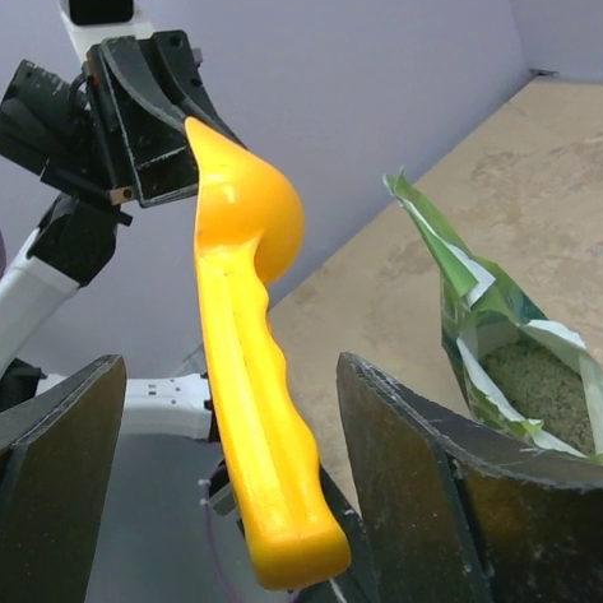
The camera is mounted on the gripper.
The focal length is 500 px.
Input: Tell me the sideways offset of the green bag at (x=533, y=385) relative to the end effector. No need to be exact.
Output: 27 centimetres right
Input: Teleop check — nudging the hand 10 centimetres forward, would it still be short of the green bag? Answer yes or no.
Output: yes
